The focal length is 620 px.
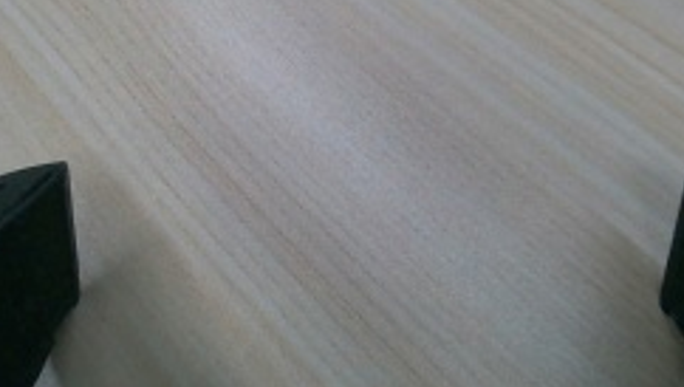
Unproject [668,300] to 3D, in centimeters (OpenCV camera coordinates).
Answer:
(5.0, 1.6, 9.9)

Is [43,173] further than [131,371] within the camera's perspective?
No

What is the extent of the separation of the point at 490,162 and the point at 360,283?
0.032m

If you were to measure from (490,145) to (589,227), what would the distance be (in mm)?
21

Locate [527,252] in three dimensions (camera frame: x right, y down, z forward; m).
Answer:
(0.030, 0.009, 0.103)

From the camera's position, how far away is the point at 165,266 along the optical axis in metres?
0.099

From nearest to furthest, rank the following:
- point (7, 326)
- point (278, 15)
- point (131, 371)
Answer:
point (7, 326) < point (131, 371) < point (278, 15)

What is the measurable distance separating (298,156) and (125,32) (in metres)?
0.044

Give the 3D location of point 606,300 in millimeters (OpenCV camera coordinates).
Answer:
(41, 17, 101)

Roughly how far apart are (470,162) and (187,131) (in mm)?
50

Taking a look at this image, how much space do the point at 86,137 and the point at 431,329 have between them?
0.068 m

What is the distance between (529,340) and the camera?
0.321 ft

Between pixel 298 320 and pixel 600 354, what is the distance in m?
0.046

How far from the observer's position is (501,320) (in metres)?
0.099

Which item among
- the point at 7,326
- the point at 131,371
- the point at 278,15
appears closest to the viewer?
the point at 7,326

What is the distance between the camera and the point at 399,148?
0.109 metres

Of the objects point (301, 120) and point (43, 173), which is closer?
point (43, 173)

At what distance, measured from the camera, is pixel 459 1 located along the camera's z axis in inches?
4.82

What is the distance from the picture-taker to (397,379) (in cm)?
9.5

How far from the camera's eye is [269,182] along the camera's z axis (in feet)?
0.347

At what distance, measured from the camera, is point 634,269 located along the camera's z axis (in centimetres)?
10.3

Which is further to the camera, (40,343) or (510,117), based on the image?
(510,117)

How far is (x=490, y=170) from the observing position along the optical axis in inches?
4.27
